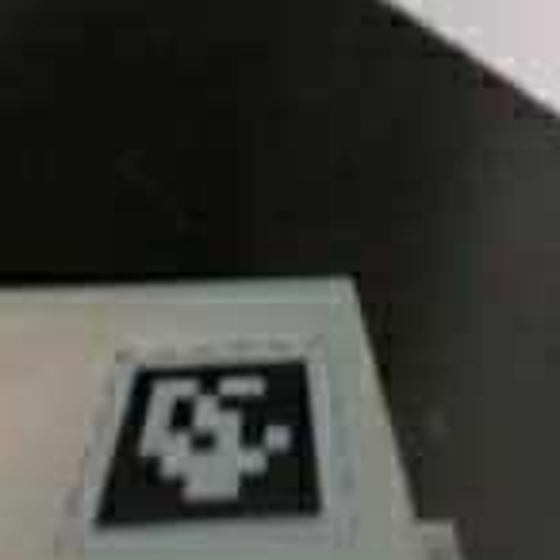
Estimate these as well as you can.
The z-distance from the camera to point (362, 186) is 12 cm.
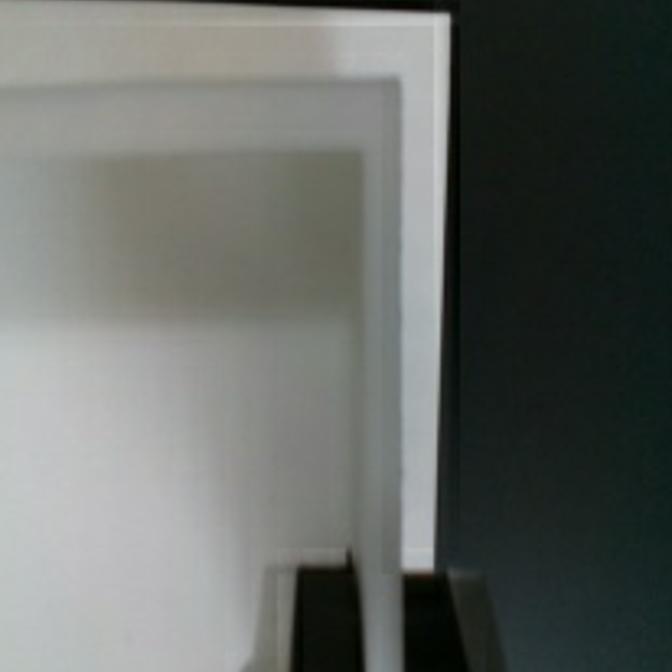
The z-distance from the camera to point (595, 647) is 19 cm.
